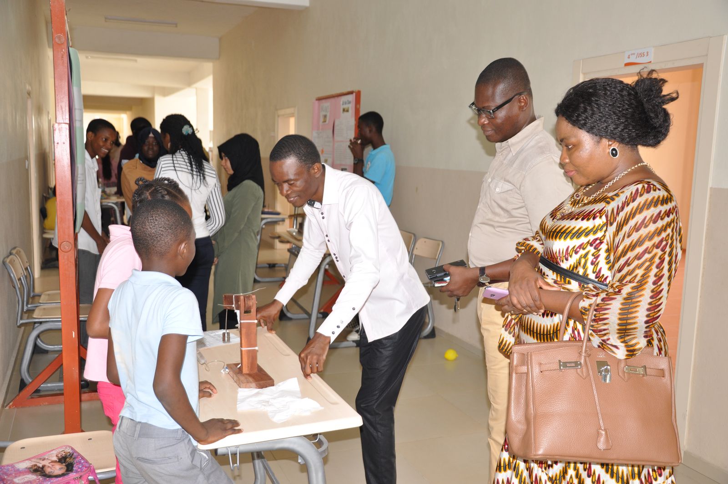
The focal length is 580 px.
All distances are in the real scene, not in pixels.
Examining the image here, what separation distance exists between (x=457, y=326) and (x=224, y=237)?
2.04m

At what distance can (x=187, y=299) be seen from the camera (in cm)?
149

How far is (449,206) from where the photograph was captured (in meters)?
4.88

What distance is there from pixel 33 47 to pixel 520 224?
7.53 m

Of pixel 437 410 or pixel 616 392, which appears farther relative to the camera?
pixel 437 410

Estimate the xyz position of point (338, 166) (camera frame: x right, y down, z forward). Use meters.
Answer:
(-0.30, -0.91, 6.96)

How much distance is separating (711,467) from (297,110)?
6.99m

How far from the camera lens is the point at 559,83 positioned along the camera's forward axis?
12.0 feet

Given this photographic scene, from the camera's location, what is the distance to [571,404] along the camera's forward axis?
4.37 feet

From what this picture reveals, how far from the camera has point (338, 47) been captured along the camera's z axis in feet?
22.9

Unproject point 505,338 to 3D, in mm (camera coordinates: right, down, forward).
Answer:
(452, 309, 1848)

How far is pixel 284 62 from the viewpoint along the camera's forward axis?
29.4ft

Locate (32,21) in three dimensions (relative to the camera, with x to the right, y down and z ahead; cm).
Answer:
(-429, -285, 750)

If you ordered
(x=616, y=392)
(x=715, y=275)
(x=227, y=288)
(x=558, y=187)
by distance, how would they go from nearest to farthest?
(x=616, y=392), (x=558, y=187), (x=715, y=275), (x=227, y=288)

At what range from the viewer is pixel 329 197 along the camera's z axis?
2068mm

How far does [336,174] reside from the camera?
208cm

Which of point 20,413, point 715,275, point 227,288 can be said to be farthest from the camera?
point 227,288

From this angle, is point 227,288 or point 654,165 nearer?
point 227,288

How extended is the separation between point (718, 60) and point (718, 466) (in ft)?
6.23

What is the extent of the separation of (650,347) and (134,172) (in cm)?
387

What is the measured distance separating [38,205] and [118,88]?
1290 centimetres

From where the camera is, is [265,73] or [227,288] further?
[265,73]

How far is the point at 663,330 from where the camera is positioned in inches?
56.9
